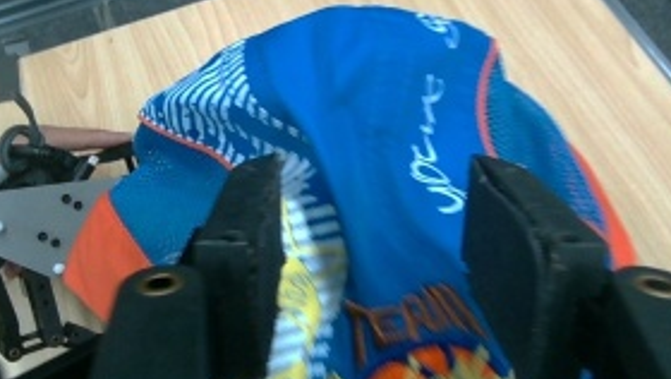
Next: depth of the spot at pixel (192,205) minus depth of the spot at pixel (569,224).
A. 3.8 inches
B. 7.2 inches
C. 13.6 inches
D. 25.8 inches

A. 3.8 inches

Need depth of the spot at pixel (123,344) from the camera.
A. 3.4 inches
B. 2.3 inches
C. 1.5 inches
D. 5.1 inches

B. 2.3 inches

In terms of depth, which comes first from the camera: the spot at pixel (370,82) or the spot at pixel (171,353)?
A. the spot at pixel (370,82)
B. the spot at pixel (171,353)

B. the spot at pixel (171,353)

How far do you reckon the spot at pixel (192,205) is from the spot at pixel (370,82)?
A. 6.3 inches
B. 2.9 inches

B. 2.9 inches

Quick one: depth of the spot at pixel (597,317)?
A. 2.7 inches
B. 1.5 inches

A. 2.7 inches

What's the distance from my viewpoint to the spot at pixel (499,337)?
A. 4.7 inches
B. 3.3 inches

B. 3.3 inches

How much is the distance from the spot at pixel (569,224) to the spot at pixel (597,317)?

0.5 inches

